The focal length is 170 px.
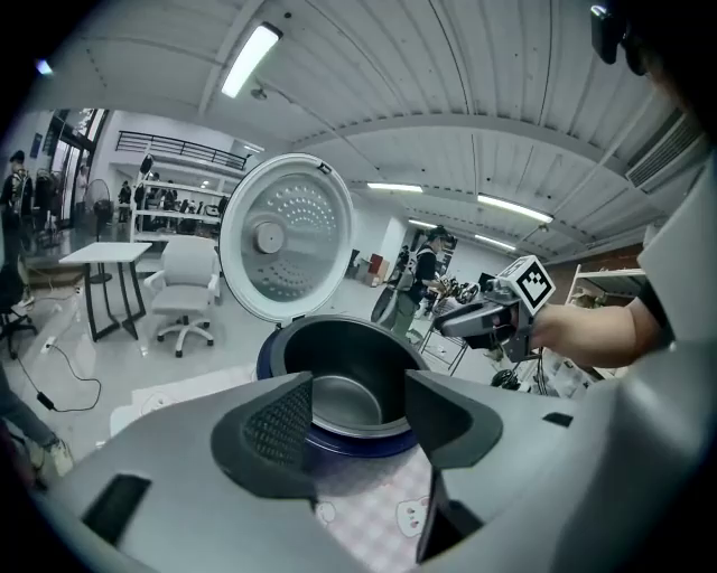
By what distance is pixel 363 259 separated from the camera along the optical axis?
4.90m

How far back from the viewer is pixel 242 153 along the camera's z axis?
251.1 centimetres

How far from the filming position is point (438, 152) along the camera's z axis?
2.03m

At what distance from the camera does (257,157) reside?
256.3 centimetres

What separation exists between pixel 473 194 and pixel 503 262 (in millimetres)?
2407

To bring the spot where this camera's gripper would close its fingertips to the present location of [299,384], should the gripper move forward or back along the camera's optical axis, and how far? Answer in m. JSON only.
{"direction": "back", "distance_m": 0.031}

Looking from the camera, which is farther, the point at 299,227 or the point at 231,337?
the point at 231,337

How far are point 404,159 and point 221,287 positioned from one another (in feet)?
12.30

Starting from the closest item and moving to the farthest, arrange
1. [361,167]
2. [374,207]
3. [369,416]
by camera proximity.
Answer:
1. [369,416]
2. [361,167]
3. [374,207]

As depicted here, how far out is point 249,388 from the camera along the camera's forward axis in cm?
6.4

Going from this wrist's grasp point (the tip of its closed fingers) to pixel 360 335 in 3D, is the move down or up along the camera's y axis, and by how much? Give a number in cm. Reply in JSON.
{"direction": "down", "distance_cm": 3.5}

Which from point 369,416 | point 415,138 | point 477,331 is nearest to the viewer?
point 477,331

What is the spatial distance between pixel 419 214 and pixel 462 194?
5.595 ft

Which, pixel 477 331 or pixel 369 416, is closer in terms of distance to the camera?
pixel 477 331

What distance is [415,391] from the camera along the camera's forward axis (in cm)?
7.8

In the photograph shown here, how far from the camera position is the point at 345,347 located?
1.108 ft

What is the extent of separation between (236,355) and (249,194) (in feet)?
5.22

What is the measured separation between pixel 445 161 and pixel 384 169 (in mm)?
1375

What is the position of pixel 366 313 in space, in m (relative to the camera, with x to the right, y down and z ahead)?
(0.174, 0.409, 3.088)

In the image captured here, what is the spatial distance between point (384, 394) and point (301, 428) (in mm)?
270

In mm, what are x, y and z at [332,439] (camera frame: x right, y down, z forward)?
(-23, 134, 124)

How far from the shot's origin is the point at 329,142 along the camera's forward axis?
2.32m

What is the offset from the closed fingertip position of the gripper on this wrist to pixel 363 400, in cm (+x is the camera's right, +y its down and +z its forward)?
(0.4, 16.3, 19.5)

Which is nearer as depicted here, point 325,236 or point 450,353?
point 325,236

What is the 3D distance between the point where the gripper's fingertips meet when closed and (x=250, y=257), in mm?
196

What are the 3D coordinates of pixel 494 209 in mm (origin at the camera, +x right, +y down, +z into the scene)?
(2940, -1763, 2854)

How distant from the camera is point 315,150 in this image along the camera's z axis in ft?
9.15
